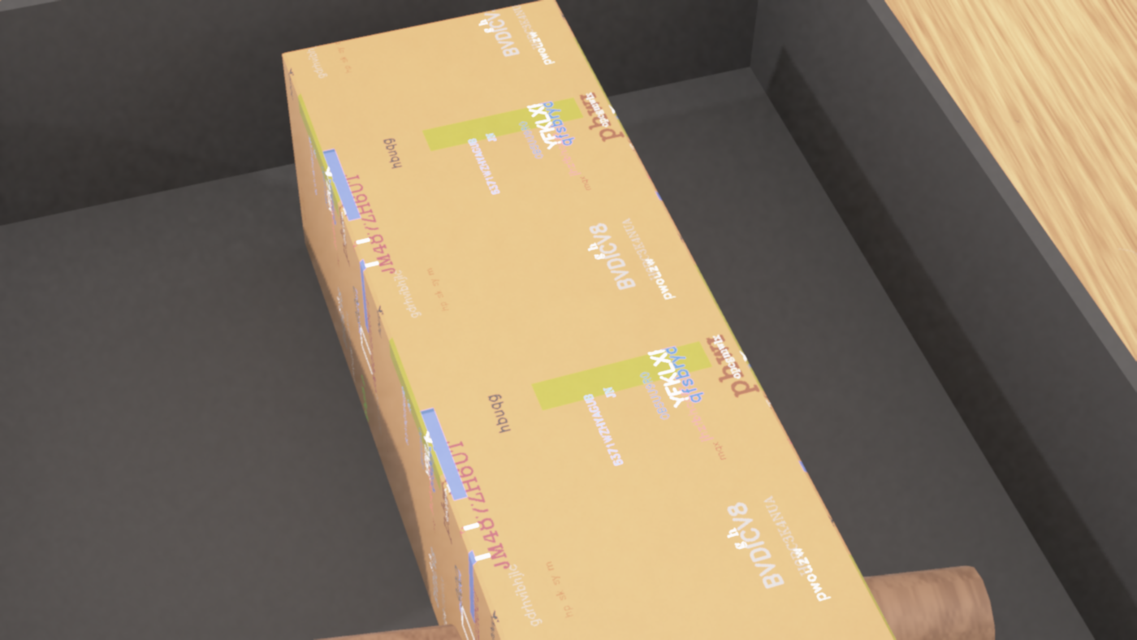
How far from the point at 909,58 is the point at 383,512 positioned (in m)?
0.170

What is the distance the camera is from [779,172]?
0.533 metres

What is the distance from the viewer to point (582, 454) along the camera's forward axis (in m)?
0.378

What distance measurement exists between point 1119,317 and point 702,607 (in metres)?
0.202

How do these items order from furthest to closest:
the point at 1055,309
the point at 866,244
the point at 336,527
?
the point at 866,244, the point at 336,527, the point at 1055,309

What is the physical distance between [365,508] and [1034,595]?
162 mm

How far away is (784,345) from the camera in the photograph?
1.607 feet

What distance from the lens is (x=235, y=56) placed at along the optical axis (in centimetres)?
49.6

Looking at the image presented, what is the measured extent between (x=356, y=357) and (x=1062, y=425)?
0.559ft

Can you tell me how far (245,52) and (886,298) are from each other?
185 mm

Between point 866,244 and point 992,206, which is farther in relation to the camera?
point 866,244

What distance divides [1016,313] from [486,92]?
0.447 ft

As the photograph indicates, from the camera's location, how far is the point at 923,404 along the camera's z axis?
478 millimetres

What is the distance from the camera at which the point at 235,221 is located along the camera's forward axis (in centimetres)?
51.5

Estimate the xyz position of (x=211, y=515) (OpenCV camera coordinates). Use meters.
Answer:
(-0.087, 0.047, 0.450)

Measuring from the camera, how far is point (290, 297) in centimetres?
49.7

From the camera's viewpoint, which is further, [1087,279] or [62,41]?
[1087,279]

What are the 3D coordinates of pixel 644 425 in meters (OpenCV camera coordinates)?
(0.016, 0.022, 0.383)

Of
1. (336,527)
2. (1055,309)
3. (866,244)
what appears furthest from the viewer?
(866,244)

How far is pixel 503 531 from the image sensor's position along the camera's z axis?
1.197 ft

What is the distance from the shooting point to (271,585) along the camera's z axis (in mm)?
437

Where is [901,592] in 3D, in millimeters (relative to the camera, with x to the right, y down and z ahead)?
(74, 60, 410)

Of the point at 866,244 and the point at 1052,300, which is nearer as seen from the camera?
the point at 1052,300
